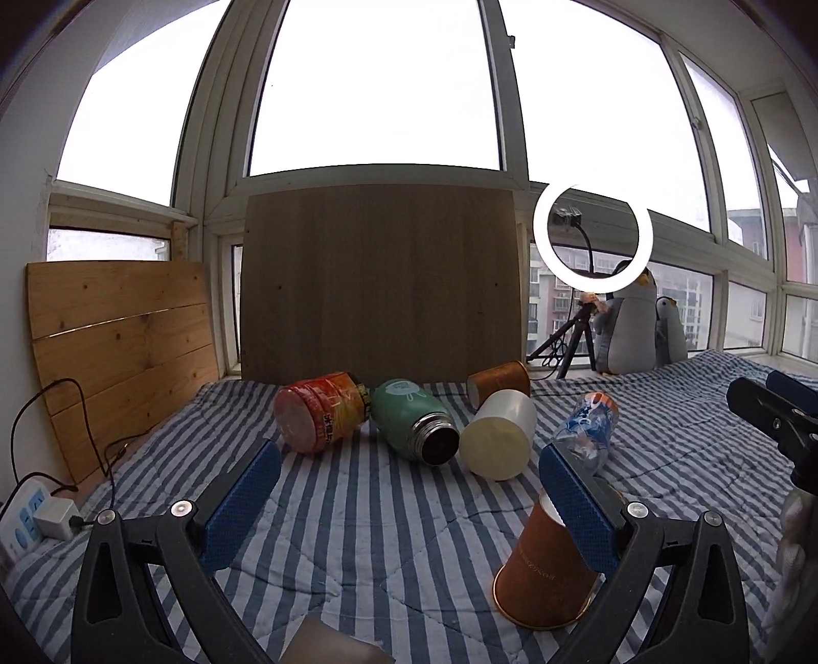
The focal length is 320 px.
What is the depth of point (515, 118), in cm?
57.4
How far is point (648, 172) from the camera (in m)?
0.64
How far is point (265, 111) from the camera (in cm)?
54.4
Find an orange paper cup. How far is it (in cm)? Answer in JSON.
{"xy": [543, 572], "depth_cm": 12.5}
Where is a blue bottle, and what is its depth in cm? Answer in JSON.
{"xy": [586, 424], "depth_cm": 27.5}
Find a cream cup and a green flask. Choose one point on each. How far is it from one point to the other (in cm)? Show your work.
Cream cup: at (499, 437), depth ≈ 28.8 cm
Green flask: at (414, 424), depth ≈ 31.3 cm
Difference in the image plane ≈ 8.2 cm
Depth difference = 31.3 − 28.8 = 2.5 cm
Total distance = √(difference in the image plane² + depth difference²) = √(8.2² + 2.5²) = 8.6 cm
